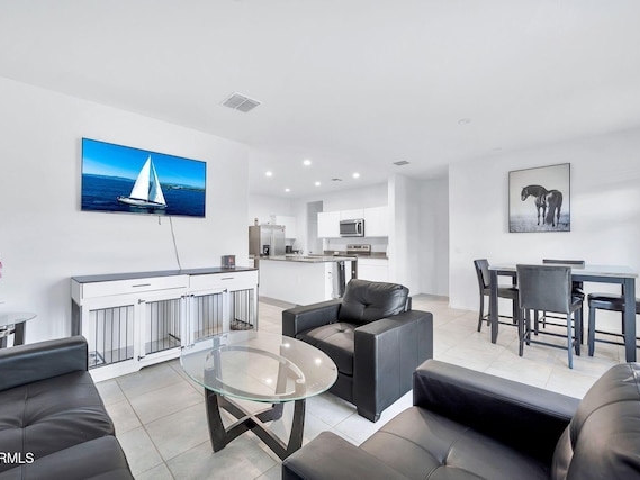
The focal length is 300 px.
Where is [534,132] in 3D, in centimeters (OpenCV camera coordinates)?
(272, -137, 383)

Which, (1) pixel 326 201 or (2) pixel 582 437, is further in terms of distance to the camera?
(1) pixel 326 201

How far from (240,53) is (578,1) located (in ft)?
7.11

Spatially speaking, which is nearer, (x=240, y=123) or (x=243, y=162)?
(x=240, y=123)

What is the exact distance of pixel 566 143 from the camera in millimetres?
4222

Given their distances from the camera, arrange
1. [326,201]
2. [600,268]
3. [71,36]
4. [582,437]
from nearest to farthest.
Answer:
[582,437]
[71,36]
[600,268]
[326,201]

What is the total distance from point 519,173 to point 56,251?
5.91 m

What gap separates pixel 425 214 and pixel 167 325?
557 centimetres

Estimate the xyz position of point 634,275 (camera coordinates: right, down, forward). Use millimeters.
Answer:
(2907, 333, 2815)

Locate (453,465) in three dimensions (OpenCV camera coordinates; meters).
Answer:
(0.47, 0.79, 1.05)

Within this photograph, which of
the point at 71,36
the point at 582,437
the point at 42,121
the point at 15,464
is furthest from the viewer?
the point at 42,121

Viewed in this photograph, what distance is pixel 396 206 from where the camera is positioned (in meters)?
6.06

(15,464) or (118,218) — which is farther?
(118,218)

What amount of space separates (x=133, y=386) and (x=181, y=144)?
263cm

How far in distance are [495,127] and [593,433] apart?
12.3 ft

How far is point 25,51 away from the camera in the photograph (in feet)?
6.99

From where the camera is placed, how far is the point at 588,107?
318 cm

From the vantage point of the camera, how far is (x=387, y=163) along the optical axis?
525cm

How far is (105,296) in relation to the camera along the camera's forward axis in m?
2.53

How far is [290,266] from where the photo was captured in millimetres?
5631

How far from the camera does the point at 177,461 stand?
1618 mm

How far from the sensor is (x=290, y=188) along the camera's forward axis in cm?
754

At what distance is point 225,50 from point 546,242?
15.7 ft
